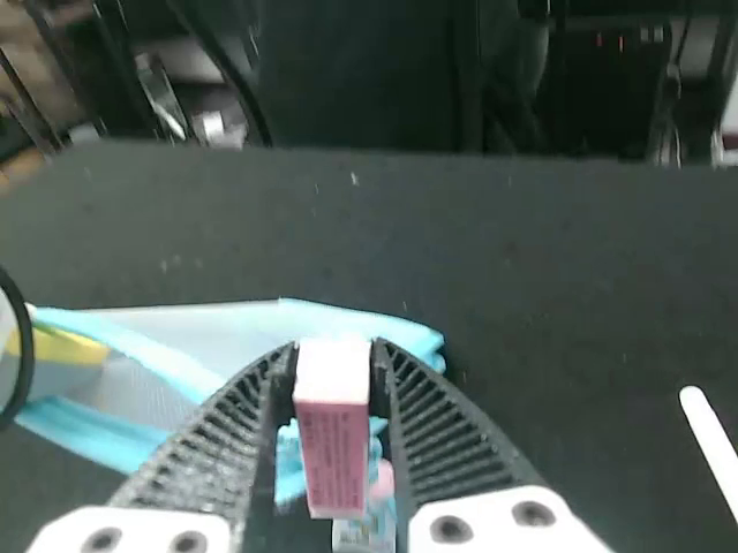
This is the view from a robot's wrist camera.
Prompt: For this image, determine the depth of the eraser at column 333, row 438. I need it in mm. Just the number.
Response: 128

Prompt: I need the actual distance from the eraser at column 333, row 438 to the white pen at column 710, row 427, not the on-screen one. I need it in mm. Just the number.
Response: 219

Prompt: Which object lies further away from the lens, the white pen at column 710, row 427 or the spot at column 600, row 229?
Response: spot at column 600, row 229

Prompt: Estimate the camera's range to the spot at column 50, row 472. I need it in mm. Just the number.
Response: 315

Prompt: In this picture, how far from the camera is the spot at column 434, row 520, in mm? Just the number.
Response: 75

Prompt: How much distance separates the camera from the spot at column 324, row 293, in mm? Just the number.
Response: 372

